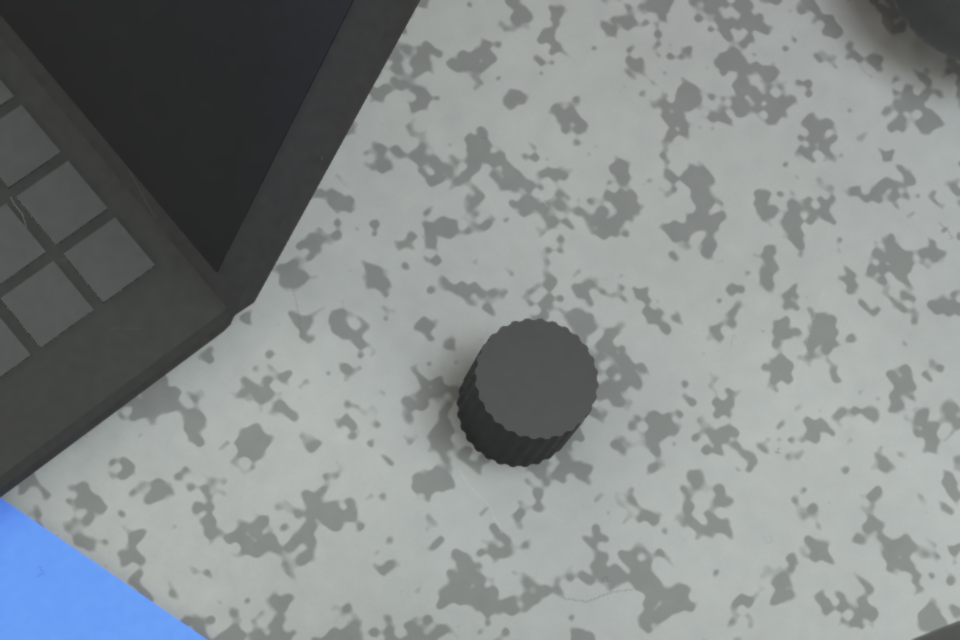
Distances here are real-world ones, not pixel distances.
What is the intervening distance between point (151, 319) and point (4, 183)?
0.051 m

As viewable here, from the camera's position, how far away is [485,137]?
57.0 centimetres

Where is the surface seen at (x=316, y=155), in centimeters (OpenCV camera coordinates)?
(-3.6, -3.6, 46.2)

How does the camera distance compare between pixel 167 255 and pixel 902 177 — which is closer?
pixel 167 255

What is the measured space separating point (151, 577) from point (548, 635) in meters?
0.099

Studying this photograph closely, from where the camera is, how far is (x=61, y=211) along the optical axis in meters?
0.529

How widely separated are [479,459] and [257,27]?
142mm

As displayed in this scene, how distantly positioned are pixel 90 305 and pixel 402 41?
116 millimetres

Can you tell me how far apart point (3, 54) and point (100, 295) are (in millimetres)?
69

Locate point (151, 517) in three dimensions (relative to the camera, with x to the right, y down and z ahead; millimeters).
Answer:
(-81, 49, 524)

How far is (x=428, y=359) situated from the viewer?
548mm

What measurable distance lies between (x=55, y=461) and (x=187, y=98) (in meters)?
0.100

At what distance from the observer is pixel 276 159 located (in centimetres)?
47.5

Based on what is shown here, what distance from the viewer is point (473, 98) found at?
0.573 m

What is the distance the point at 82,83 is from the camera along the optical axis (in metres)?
0.521

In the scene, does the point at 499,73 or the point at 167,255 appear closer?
the point at 167,255

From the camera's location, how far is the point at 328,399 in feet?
1.773

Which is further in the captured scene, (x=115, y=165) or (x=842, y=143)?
(x=842, y=143)

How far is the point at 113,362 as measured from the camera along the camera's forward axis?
52.0 centimetres

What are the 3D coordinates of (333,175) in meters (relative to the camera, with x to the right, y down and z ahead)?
(-0.039, -0.038, 0.560)

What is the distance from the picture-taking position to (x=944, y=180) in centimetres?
59.0
